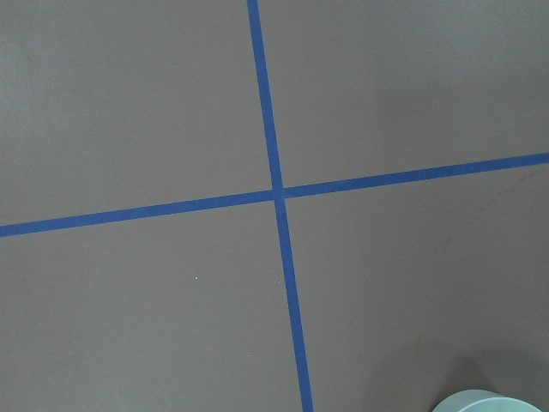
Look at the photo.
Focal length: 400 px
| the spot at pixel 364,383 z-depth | 37.7 cm |
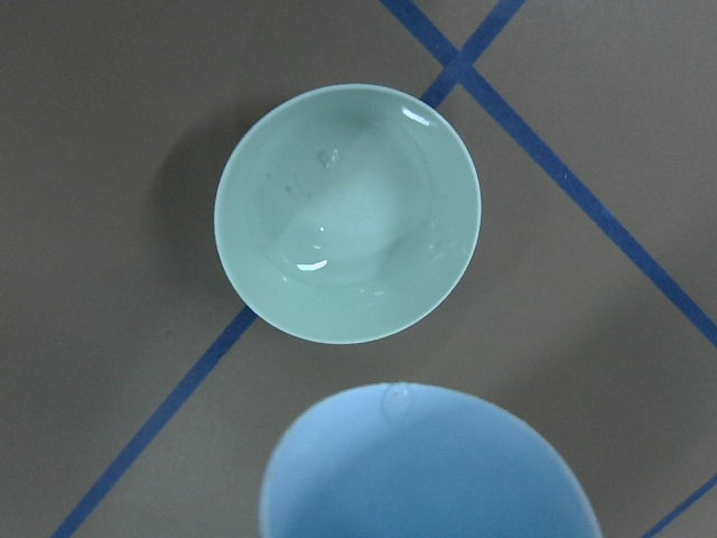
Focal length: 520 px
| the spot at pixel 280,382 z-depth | 30.8 cm |
